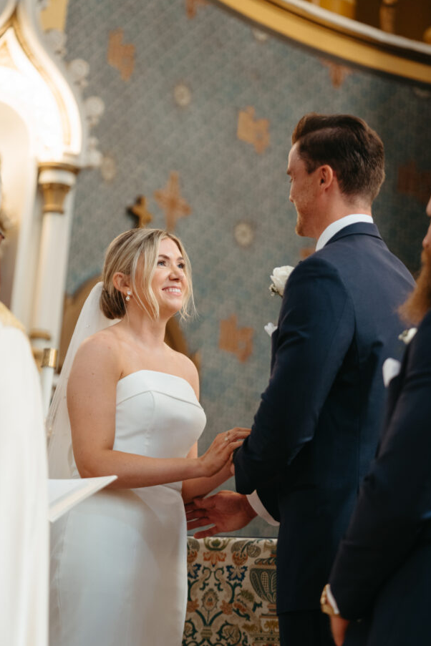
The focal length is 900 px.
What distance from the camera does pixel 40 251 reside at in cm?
669

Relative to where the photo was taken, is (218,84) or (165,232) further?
(218,84)

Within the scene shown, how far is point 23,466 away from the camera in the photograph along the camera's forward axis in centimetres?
222

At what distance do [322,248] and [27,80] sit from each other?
472 cm

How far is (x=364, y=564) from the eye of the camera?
172 centimetres

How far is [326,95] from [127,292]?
6004 millimetres

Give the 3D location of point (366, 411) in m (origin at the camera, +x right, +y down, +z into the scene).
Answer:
(0.41, 0.24, 2.44)

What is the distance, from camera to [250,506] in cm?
323

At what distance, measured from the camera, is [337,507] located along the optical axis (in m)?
2.35

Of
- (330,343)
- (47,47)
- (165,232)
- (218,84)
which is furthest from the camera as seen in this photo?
(218,84)

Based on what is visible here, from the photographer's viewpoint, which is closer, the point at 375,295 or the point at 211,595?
the point at 375,295

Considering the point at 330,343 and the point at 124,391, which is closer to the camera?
the point at 330,343

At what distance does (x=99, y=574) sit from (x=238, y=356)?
5140 mm

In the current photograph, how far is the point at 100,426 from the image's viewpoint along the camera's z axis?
3.02 m

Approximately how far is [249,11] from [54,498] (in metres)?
6.89

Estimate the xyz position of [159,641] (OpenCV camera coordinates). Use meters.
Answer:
(-0.19, 1.07, 3.00)

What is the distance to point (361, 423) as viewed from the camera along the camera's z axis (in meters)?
2.43

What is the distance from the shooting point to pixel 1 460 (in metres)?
2.20

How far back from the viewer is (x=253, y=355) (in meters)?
8.14

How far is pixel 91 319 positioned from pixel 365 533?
213 centimetres

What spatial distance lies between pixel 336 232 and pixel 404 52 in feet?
23.5

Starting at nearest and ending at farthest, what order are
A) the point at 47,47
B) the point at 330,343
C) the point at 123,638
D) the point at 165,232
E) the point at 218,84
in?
1. the point at 330,343
2. the point at 123,638
3. the point at 165,232
4. the point at 47,47
5. the point at 218,84

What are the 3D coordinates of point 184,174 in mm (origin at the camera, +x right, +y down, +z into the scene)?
(-273, -1304, 7915)
